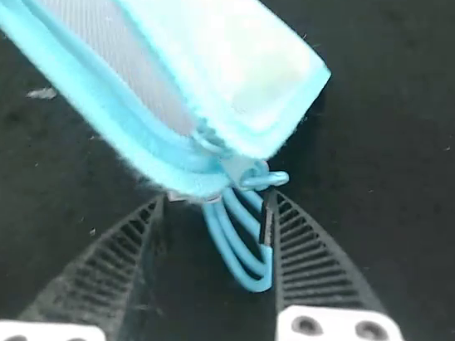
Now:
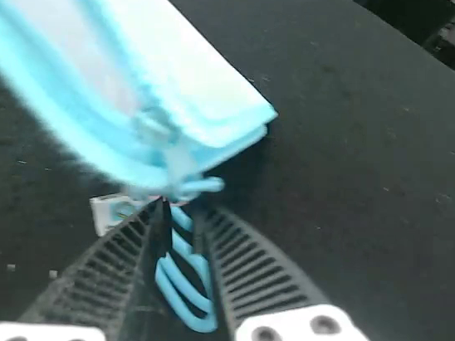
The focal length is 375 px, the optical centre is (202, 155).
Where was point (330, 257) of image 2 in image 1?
[385, 220]
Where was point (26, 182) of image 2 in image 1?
[97, 158]
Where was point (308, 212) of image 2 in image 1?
[364, 175]
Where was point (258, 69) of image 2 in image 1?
[313, 23]
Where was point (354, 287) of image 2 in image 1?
[408, 248]
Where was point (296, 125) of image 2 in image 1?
[354, 83]
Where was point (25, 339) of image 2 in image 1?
on the gripper
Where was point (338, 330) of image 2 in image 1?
on the gripper
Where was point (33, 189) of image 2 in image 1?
[103, 164]
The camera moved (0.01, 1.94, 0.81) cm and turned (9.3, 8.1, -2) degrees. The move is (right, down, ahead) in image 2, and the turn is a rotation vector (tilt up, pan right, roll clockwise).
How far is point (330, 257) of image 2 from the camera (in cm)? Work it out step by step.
In image 1: (385, 220)
Lens distortion: small
With the camera's turn undone = (385, 220) rotated by (-9.3, -8.1, 2) degrees = (326, 285)
Parallax in y = 285 - 257 = 28 px
Pixels from centre = 285 - 155 = 130 px
Depth = (focal length * move down - pixels from centre * move ahead) / parallax = (375 * 1.94 - 130 * 0.81) / 28 = (727.5 - 105.3) / 28 = 622.2 / 28 = 22.2 cm
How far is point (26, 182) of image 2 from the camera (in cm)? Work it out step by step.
In image 1: (97, 158)
Lens distortion: small
With the camera's turn undone = (97, 158) rotated by (-9.3, -8.1, 2) degrees = (34, 216)
Parallax in y = 216 - 182 = 34 px
Pixels from centre = 216 - 155 = 61 px
Depth = (focal length * move down - pixels from centre * move ahead) / parallax = (375 * 1.94 - 61 * 0.81) / 34 = (727.5 - 49.41) / 34 = 678.09 / 34 = 19.9 cm
